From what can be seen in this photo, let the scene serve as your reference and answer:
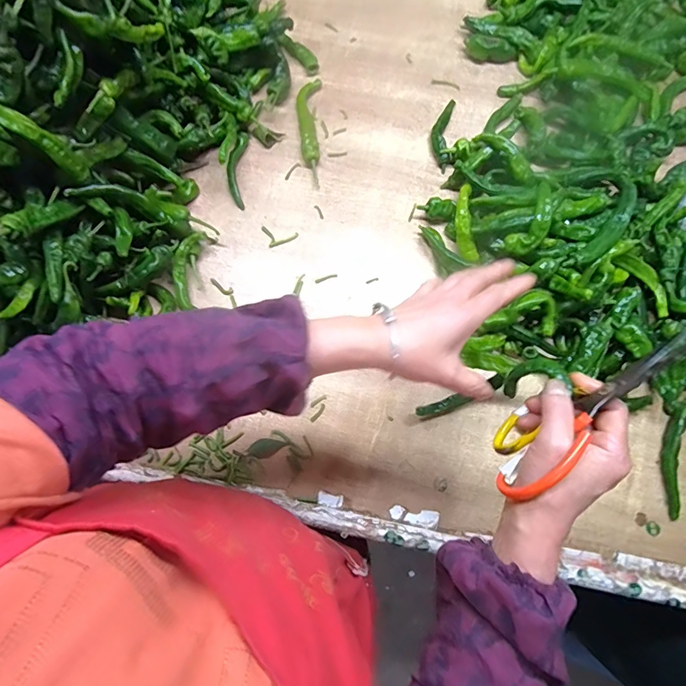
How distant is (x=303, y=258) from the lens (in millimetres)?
601

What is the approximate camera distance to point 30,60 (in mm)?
439

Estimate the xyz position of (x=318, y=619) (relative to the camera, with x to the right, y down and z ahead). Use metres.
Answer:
(-0.017, 0.196, 0.293)

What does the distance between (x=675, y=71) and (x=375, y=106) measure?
0.475 metres

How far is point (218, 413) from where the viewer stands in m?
0.307

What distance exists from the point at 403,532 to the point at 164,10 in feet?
2.564

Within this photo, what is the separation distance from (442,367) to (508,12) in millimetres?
642

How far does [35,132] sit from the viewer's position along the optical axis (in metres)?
0.434

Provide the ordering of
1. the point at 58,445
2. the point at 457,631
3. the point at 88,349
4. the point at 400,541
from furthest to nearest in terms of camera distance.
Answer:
the point at 400,541 > the point at 457,631 > the point at 88,349 > the point at 58,445

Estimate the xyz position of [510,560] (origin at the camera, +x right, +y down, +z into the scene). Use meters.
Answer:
(0.125, 0.162, 0.307)

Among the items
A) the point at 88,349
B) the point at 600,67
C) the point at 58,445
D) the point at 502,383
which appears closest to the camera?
the point at 58,445

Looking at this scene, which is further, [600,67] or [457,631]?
[600,67]

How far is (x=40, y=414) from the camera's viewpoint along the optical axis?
24.1 cm

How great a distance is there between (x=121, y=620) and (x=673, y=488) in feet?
2.033

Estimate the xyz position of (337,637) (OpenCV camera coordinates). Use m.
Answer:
(-0.004, 0.208, 0.292)

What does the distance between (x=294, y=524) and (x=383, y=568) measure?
3.276ft

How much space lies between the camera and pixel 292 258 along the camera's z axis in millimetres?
601

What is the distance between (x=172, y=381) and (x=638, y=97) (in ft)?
2.532

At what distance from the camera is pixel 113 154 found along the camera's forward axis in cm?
53.1

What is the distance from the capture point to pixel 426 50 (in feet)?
2.236

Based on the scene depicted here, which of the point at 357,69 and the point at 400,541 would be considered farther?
the point at 357,69

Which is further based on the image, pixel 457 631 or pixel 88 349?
pixel 457 631

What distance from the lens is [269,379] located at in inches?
11.93
